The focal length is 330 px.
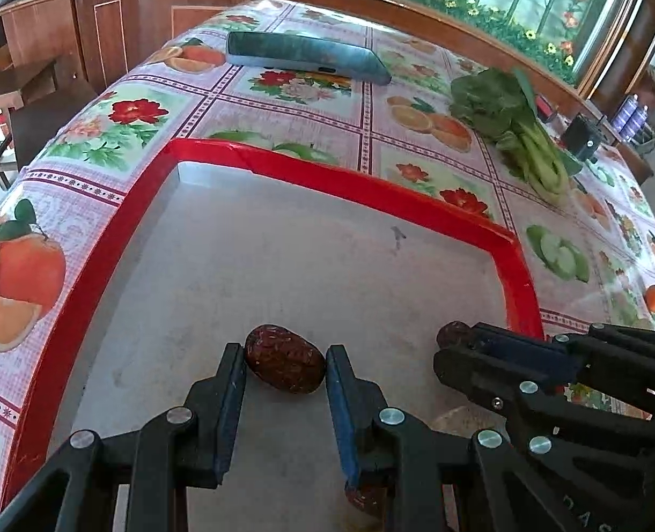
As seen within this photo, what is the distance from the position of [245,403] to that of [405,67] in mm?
390

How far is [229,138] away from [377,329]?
0.148m

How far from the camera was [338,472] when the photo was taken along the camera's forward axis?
110mm

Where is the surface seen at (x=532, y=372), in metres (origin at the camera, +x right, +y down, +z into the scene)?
(0.077, 0.038, 0.100)

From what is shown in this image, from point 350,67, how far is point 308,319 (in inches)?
10.08

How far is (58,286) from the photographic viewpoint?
0.112m

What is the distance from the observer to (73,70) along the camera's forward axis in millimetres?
796

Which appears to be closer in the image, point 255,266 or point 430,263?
point 255,266

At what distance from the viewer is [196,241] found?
147mm

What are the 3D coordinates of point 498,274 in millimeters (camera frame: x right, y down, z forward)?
(102, 5, 178)

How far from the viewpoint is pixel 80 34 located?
2.304 feet

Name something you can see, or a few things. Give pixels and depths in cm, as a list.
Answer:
- flower-and-fruit printed cloth [118,120]: 17.2 cm
- dark phone [306,56]: 27.0 cm
- wrinkled dark red date [284,359]: 11.1 cm
- red-rimmed tray [343,182]: 16.0 cm

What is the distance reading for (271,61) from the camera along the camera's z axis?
0.835ft

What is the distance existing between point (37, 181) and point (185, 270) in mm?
113

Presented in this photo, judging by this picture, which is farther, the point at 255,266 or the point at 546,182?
the point at 546,182

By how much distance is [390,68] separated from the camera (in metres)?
0.328

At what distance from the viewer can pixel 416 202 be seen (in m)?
0.165

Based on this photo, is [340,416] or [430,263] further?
[430,263]
